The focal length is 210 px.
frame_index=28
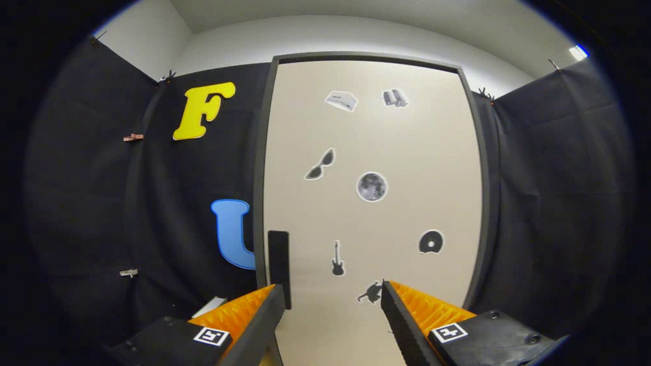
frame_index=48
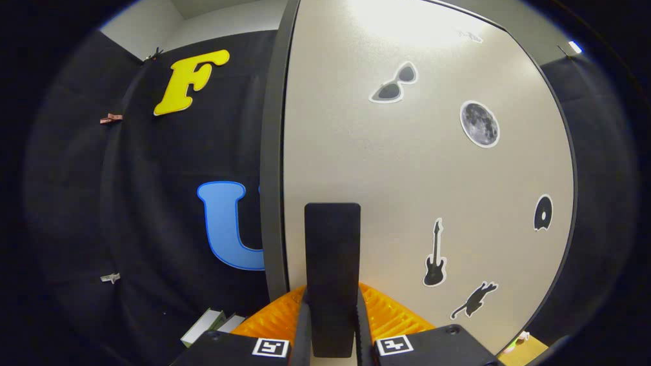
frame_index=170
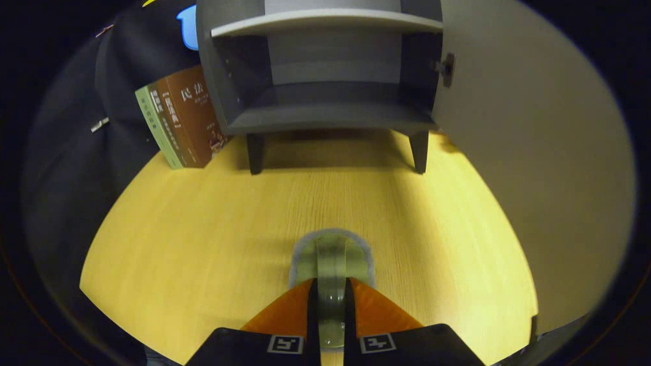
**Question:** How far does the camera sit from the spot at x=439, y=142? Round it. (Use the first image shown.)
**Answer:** Approximately 0.31 m.

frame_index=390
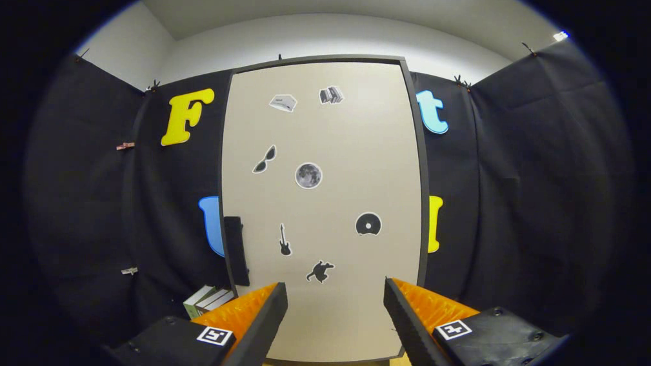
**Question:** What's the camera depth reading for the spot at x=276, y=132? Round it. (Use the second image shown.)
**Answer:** Approximately 0.15 m.

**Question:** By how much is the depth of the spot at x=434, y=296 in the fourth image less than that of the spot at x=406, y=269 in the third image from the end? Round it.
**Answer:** 0.05 m.

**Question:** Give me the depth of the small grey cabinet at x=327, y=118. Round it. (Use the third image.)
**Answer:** Approximately 0.33 m.

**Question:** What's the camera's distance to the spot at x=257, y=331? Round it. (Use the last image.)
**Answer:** Approximately 0.07 m.

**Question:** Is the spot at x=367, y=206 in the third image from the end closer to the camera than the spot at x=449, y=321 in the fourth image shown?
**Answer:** No.

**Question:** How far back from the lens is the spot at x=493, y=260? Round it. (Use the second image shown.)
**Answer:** Approximately 0.14 m.

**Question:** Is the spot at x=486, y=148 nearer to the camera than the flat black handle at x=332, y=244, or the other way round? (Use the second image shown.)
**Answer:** The flat black handle at x=332, y=244.

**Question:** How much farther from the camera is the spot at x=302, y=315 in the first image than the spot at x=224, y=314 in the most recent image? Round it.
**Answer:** 0.21 m.

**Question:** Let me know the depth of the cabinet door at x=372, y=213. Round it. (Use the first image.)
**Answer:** Approximately 0.30 m.

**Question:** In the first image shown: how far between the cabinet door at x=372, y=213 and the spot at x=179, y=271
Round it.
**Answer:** Approximately 0.82 m.

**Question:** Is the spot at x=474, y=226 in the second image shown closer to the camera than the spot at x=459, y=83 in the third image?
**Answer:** Yes.

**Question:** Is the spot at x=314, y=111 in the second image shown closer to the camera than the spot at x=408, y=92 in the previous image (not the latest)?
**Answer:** Yes.

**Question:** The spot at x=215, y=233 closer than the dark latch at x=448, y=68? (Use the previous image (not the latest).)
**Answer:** No.

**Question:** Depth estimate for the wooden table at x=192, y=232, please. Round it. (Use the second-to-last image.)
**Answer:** Approximately 0.31 m.

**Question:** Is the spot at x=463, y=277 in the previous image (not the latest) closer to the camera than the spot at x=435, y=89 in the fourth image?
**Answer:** Yes.

